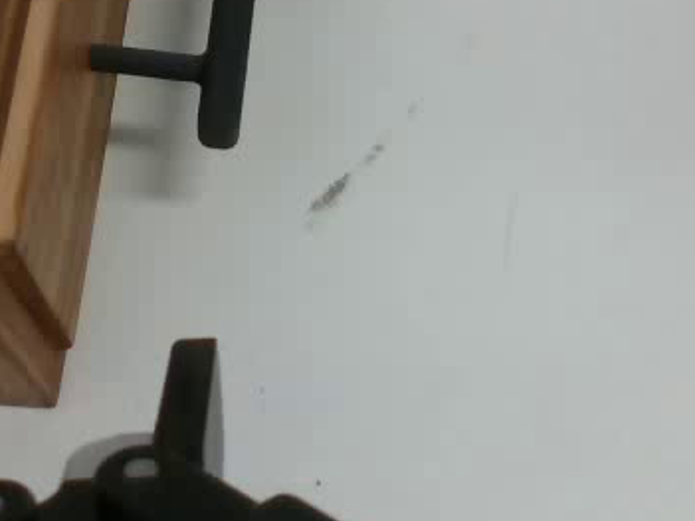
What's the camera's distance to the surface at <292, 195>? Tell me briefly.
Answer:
It's 45.9 centimeters away.
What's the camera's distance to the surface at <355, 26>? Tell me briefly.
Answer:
It's 48.9 centimeters away.
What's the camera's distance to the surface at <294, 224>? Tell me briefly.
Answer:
It's 45.4 centimeters away.
